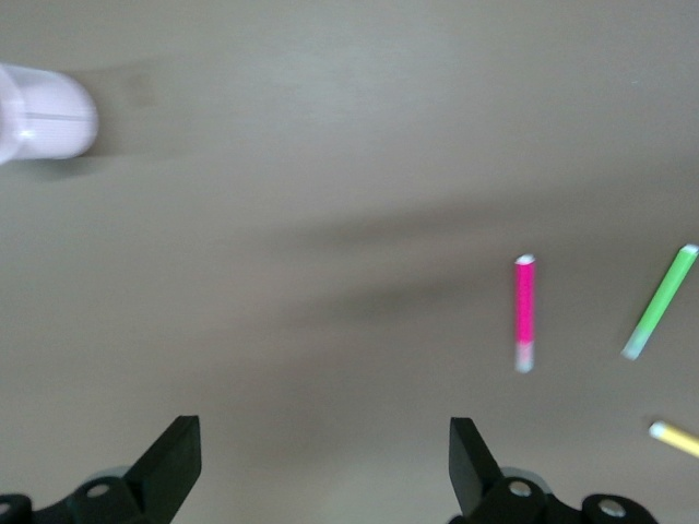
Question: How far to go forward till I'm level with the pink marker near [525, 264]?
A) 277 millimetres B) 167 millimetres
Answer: A)

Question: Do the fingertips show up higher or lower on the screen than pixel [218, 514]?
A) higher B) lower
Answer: A)

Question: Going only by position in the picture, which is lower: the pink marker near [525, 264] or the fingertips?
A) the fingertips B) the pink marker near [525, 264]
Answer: A)

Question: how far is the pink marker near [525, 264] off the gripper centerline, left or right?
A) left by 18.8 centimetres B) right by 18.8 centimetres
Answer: B)

